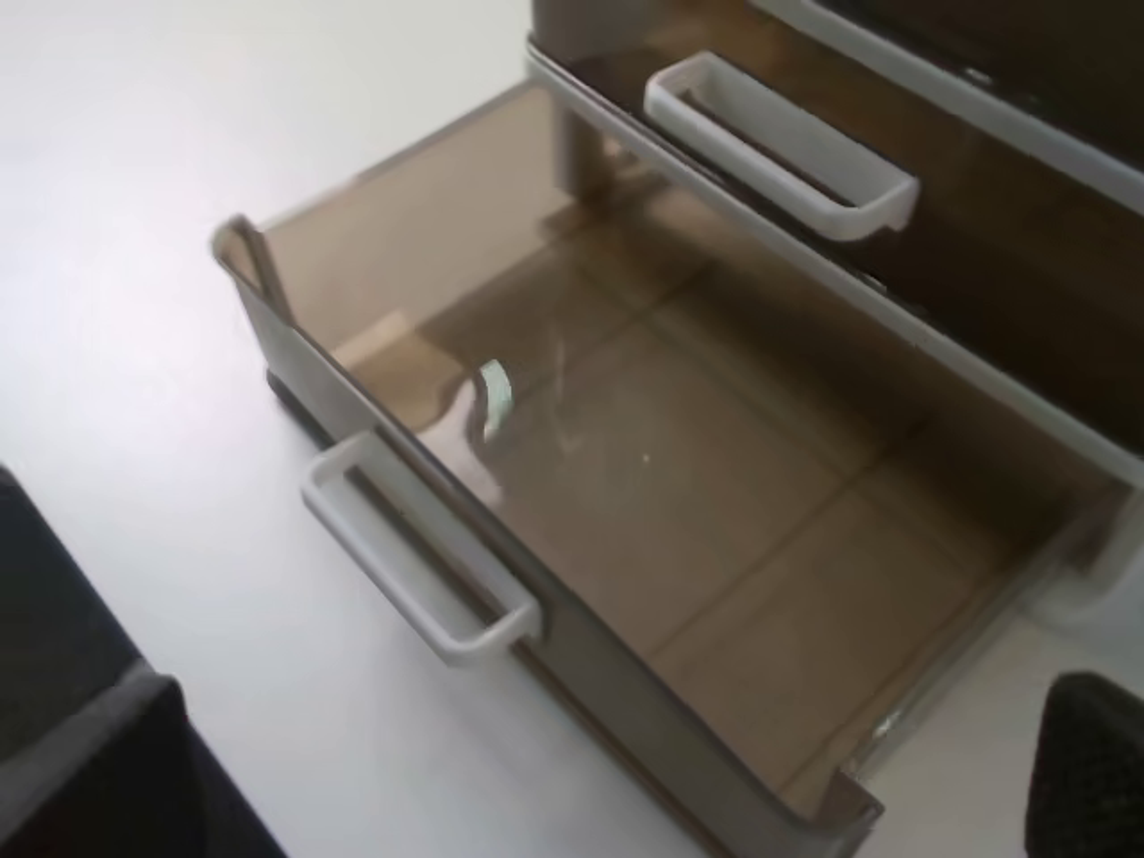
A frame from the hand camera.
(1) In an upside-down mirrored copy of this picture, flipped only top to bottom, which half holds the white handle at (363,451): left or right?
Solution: Left
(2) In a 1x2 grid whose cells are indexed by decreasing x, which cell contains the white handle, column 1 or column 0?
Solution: Column 1
